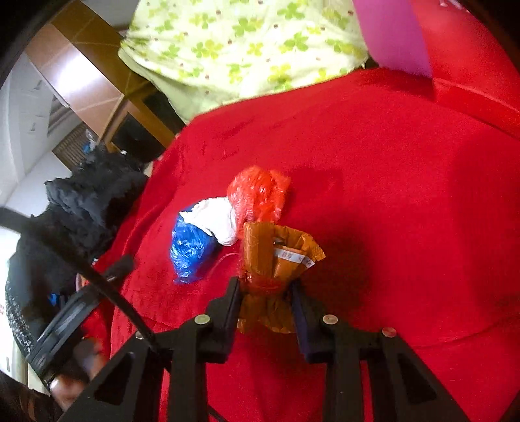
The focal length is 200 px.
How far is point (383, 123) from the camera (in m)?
0.204
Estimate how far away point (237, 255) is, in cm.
22.9
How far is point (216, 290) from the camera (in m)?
0.218
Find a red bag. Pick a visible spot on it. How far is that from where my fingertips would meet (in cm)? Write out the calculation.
Where the fingertips would meet: at (265, 283), depth ≈ 12.9 cm
Red bag: at (257, 191), depth ≈ 18.3 cm
Forward = object depth − fingertip depth = 18.3 − 12.9 = 5.4 cm
Right of the fingertips ≈ -0.7 cm
Down from the fingertips ≈ -7.1 cm
Total distance = √(forward² + right² + down²) = √(5.4² + (-0.7)² + (-7.1)²) = 8.9 cm
